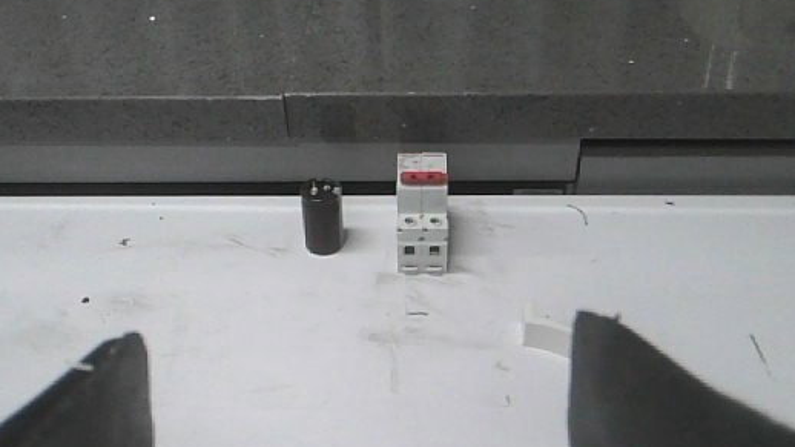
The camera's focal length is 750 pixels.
### In this image, should the gripper shift left or right to narrow the gap between itself and the breaker?
right

### Is the dark cylinder farther from the gripper's fingertips than 0.6 meters, taking the shortest straight path? Yes or no?
no

### Will moving the gripper forward by 0.2 meters overshoot the breaker at the fingertips? Yes or no?
no

